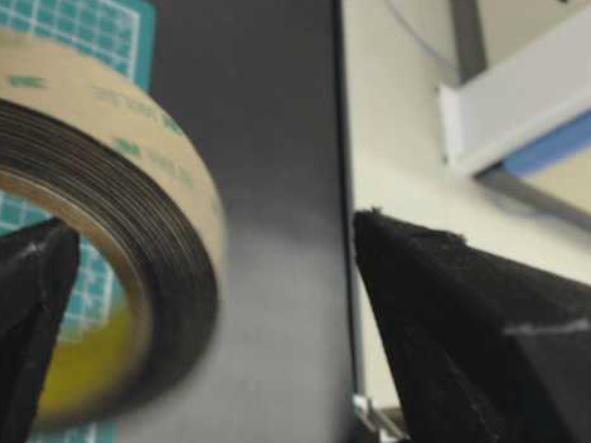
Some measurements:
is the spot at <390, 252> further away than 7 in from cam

No.

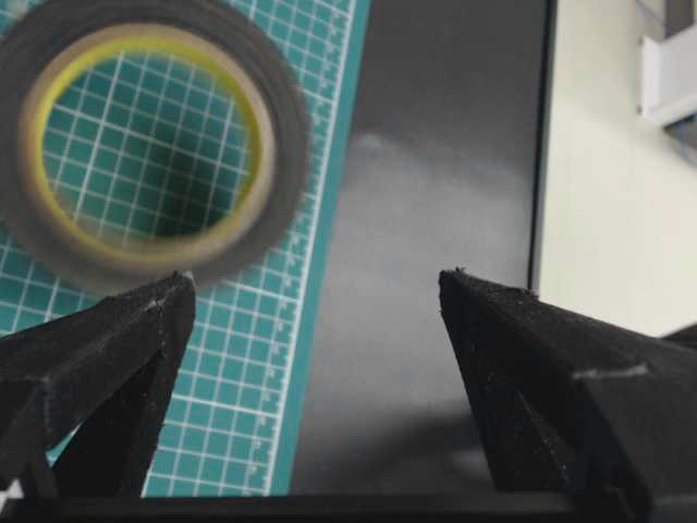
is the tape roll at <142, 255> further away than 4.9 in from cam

Yes.

